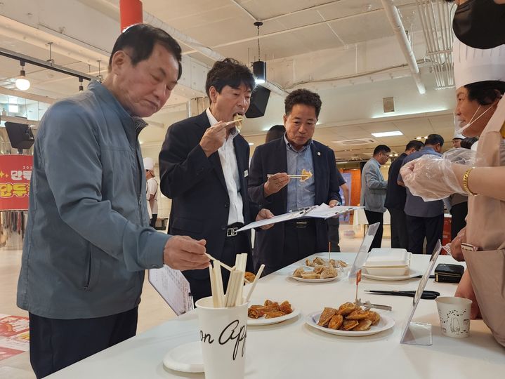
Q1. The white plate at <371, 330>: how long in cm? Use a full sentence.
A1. The actual length of the white plate at <371, 330> is close to 21 cm.

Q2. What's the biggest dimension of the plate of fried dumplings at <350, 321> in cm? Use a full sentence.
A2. Physically, the plate of fried dumplings at <350, 321> is about 22 cm in length.

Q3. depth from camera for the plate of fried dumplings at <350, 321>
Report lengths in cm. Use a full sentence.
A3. The estimated depth of the plate of fried dumplings at <350, 321> from the camera is 143 cm.

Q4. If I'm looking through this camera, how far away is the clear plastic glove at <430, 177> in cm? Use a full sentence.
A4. The distance between the lens and the clear plastic glove at <430, 177> is 139 cm.

